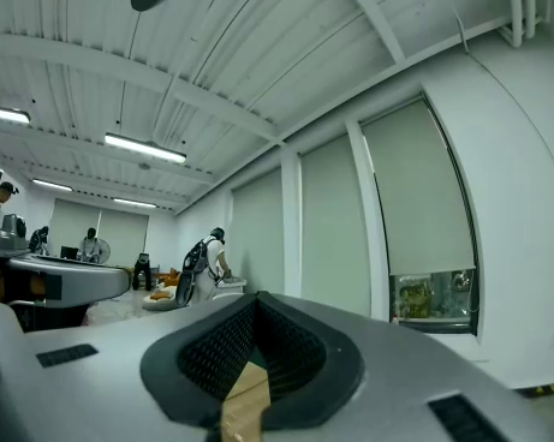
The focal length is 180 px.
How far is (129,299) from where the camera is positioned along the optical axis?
3.08m

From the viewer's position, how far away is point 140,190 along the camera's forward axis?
3817mm

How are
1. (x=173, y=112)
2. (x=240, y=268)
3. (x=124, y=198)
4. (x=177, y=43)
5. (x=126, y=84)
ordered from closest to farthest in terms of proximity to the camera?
1. (x=177, y=43)
2. (x=126, y=84)
3. (x=173, y=112)
4. (x=240, y=268)
5. (x=124, y=198)

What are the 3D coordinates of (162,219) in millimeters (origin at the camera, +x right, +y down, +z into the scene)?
(-3315, -3, 4685)

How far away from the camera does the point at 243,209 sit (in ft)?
10.40

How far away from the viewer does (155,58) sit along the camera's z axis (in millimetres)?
1073

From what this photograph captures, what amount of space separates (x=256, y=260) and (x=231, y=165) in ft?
5.69

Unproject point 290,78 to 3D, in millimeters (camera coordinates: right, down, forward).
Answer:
(171, -1449, 1546)

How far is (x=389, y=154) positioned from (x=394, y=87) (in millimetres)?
671

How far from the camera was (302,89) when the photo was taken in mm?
1686

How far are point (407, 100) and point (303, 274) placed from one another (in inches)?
84.79

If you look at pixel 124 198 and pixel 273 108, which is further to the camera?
pixel 124 198

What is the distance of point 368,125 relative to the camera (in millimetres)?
1748

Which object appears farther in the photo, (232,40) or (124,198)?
(124,198)

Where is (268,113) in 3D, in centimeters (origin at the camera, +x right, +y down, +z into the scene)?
(-8.2, -134.2, 203.7)

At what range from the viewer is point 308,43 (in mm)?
1171

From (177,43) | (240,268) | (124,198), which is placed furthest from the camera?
(124,198)

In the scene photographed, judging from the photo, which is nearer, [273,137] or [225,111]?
[225,111]

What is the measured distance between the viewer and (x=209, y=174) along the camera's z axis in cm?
349.8

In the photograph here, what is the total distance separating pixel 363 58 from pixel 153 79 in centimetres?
203.3

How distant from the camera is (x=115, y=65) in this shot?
35.75 inches

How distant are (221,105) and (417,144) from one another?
203.0 centimetres

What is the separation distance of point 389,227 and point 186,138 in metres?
2.83
